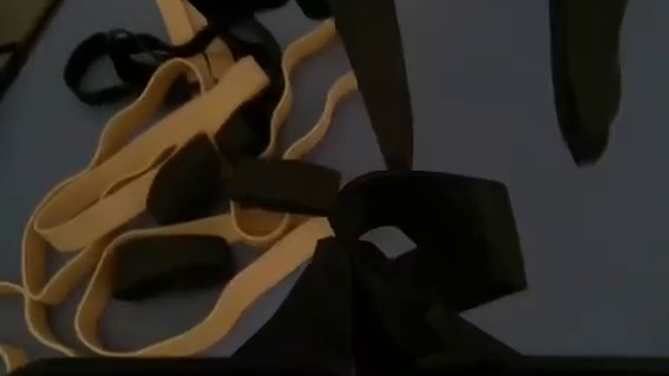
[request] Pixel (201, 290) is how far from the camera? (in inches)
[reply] 9.1 in.
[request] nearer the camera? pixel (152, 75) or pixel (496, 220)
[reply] Pixel (496, 220).
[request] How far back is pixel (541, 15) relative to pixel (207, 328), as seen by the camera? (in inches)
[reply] 2.8 in.
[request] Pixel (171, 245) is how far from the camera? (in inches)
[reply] 8.7 in.
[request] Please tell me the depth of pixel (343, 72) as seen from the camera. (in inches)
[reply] 11.1 in.
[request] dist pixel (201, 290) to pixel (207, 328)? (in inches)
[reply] 1.0 in.
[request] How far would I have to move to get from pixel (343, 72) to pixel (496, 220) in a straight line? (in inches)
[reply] 7.5 in.
